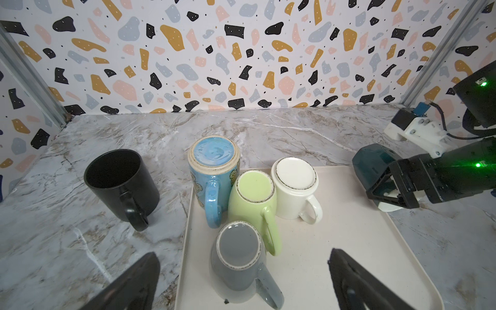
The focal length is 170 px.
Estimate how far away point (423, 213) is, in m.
0.35
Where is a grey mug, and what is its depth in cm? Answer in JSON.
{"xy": [238, 257], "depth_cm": 18.9}
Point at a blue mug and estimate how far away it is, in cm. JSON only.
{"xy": [213, 172], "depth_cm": 25.2}
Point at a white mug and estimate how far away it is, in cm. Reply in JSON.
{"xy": [294, 188], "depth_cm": 27.8}
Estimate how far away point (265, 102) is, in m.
0.61
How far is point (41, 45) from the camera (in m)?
0.40
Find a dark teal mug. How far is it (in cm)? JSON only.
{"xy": [371, 167], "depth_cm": 32.2}
